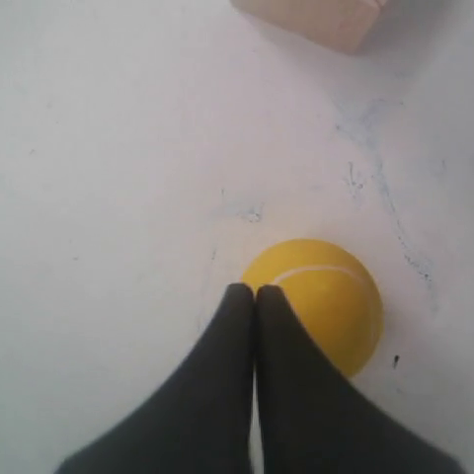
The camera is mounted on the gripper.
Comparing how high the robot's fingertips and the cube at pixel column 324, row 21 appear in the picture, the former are lower.
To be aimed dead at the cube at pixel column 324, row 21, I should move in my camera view up.
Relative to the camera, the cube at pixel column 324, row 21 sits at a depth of 0.202 m.
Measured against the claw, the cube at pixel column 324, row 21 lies right.
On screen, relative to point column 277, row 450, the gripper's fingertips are higher.
